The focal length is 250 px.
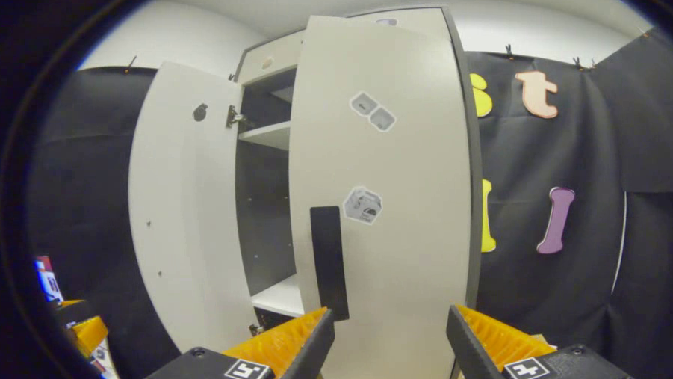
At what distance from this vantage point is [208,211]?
1.423 ft

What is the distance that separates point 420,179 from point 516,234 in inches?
28.51

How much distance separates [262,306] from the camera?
49.9 centimetres

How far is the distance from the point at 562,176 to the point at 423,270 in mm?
831

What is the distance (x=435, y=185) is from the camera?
30.7 cm

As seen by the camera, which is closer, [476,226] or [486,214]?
[476,226]

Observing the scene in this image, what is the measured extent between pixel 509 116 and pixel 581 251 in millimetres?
711

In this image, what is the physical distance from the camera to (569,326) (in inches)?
19.37

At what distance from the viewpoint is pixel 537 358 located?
43 mm

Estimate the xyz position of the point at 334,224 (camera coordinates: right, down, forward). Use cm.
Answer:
(-0.3, 4.7, 28.2)

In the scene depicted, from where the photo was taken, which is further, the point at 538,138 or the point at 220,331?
the point at 538,138

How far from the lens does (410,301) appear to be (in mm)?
296

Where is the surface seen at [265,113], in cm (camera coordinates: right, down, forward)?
(-20.4, -24.1, 62.0)

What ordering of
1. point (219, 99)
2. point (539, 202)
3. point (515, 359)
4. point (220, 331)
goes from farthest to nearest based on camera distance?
point (539, 202), point (219, 99), point (220, 331), point (515, 359)

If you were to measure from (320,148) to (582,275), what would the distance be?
1117mm

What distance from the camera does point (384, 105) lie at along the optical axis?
0.304 m

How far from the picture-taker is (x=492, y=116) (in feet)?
2.577

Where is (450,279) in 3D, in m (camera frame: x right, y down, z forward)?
(0.164, 0.150, 0.301)

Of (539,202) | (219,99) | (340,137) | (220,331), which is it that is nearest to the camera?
(340,137)

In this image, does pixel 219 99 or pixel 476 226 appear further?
pixel 219 99

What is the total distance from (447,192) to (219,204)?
0.434 m

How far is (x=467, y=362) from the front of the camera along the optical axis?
7.4 centimetres

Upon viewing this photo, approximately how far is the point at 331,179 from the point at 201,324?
40.8 cm
